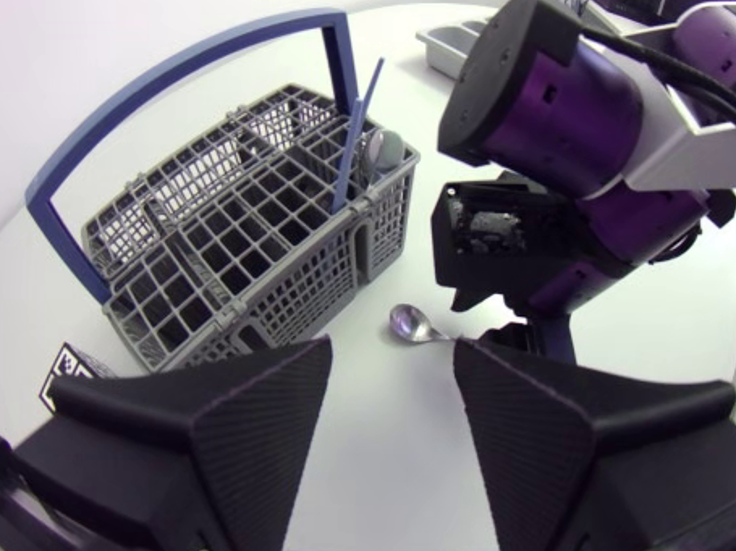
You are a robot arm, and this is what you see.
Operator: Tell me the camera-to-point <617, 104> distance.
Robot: roughly 3.5 in
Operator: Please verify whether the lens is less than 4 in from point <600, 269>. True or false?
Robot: false
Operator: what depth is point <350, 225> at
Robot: roughly 9.0 in
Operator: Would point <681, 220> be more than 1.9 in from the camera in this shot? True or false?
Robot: true
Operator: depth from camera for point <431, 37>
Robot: roughly 17.8 in
